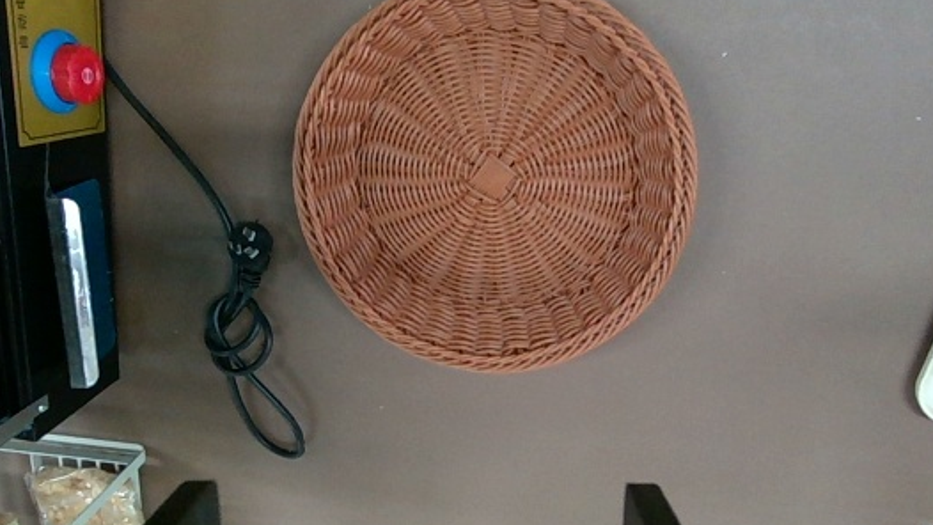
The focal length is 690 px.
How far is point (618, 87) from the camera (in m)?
0.50
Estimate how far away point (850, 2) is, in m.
0.48
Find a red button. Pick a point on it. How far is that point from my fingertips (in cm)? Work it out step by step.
Where the fingertips would meet: at (427, 493), depth: about 16.3 cm
Red button: at (77, 68), depth: about 47.9 cm
Forward = object depth - fingertip depth = 47.9 - 16.3 = 31.6 cm
Right of the fingertips: about -26.9 cm
Down from the fingertips: about -19.6 cm
Distance = sqrt(forward^2 + right^2 + down^2) = sqrt(31.6^2 + (-26.9)^2 + (-19.6)^2) = 45.9 cm
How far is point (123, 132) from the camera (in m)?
0.57
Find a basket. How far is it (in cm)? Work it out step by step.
Position in the image: (495, 174)
Opposite edges: (295, 171), (696, 171)
Size in pixels = 696 - 295 = 401 px
True size: about 29.0 cm
Distance from the camera = focal length * true size / size in pixels = 690 * 29.0 / 401 = 49.9 cm
